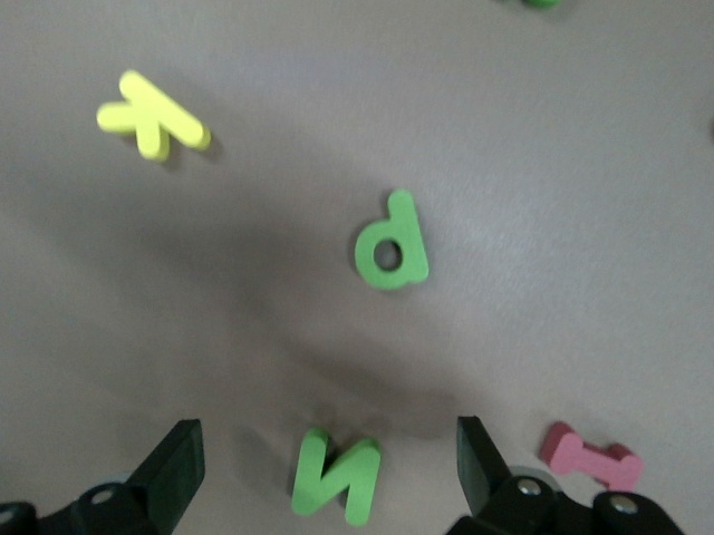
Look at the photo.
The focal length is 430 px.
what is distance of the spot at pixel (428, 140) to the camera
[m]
Depth: 0.150 meters.

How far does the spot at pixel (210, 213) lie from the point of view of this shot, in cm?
Roughly 15.5 centimeters.

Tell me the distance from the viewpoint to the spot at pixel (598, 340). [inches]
Approximately 6.1 inches.

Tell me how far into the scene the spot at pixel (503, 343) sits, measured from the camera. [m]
Roughly 0.157 meters.

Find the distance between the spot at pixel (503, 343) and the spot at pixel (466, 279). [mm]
They're about 27 millimeters apart.

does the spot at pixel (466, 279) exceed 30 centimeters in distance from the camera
No

